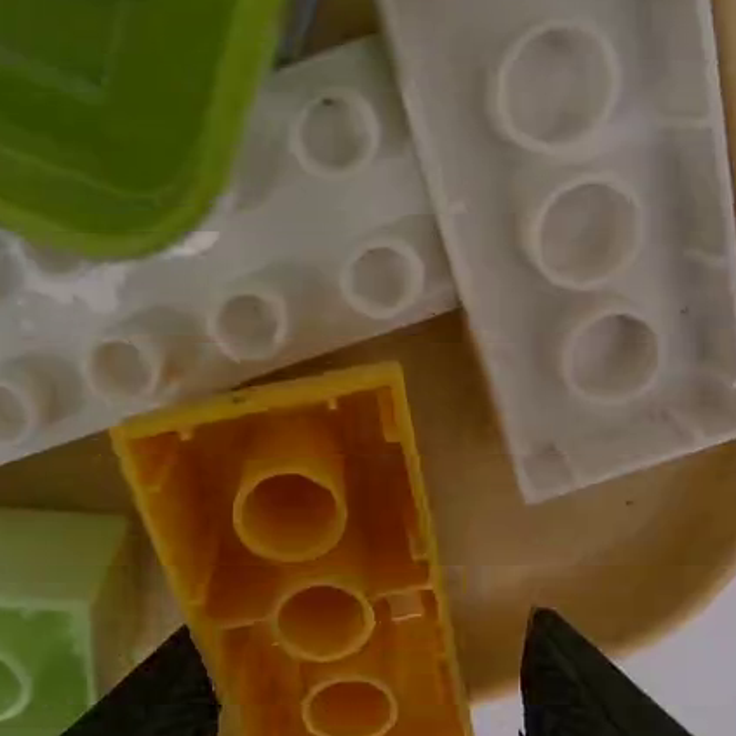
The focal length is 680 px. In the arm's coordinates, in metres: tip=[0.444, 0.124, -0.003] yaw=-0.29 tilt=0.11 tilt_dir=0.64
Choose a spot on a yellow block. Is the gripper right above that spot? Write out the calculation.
Yellow block: pixel (395, 660)
Where the gripper would land: (370, 651)
Gap right in the picture ≈ 0.004 m
Gap up in the picture ≈ 0.000 m
Picture right, in the arm's axes = (cos(yaw), sin(yaw)) = (cos(-0.29), sin(-0.29)) = (0.958, -0.286)
Picture up, in the arm's axes = (-sin(yaw), cos(yaw)) = (0.286, 0.958)
Move = gap right × picture right + gap up × picture up = 0.004 × (0.958, -0.286) + 0.000 × (0.286, 0.958) = (0.004, -0.001) m
New position = tip + move = (0.444, 0.124) + (0.004, -0.001) = (0.448, 0.123) m
Distance to move = √(0.004² + (-0.001)²) = 0.004 m
Lined up (within 0.02 m)? 0.004 < 0.02, so yes
